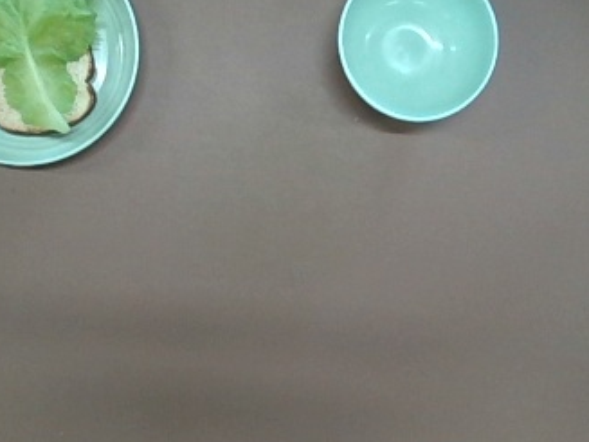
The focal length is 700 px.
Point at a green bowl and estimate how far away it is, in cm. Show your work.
Location: (418, 22)
Edge pixels: (339, 40), (498, 40)
Apparent span = 498 − 339 = 159 px
Real span ≈ 13.4 cm
Depth = focal length × real span / apparent span = 700 × 13.4 / 159 = 59.0 cm
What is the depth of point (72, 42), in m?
0.596
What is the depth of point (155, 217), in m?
0.629
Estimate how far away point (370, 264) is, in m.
0.640
